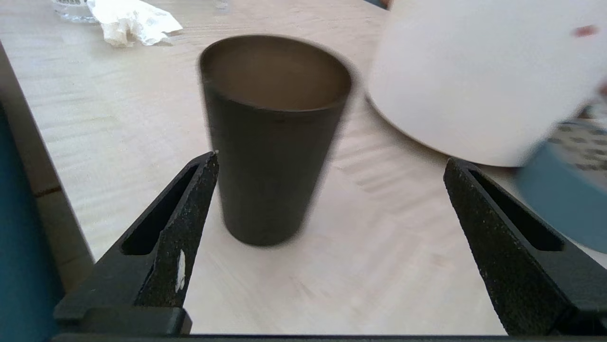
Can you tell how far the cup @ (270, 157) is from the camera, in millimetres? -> I'd estimate 153 mm.
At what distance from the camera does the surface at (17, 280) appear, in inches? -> Its depth is about 16.3 in.
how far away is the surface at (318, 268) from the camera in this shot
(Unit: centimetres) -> Its depth is about 20.4 cm.
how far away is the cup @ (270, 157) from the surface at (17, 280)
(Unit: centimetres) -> About 47.7 cm apart.
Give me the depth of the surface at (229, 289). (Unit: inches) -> 7.3 in, roughly.
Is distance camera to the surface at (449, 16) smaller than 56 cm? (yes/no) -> yes
